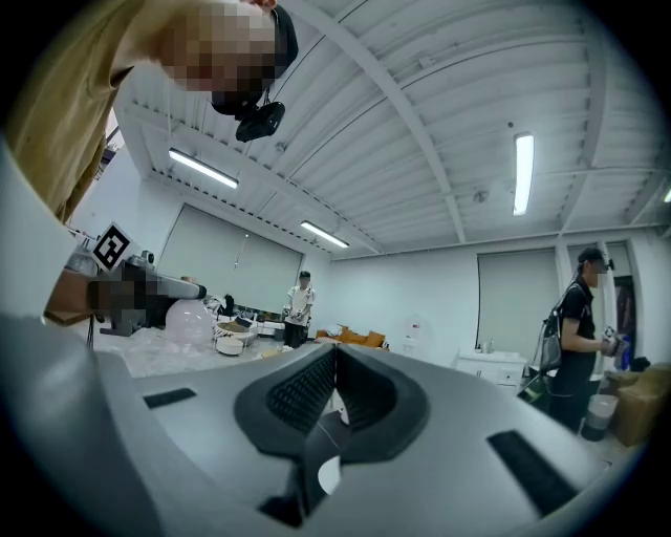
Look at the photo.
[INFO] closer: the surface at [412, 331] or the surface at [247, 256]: the surface at [412, 331]
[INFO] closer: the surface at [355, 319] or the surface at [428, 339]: the surface at [428, 339]
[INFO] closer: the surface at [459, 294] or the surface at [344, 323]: the surface at [459, 294]
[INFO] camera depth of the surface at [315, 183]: 2.14 m
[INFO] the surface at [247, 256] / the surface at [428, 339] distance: 4.38 m
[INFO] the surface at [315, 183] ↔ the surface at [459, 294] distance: 3.03 m
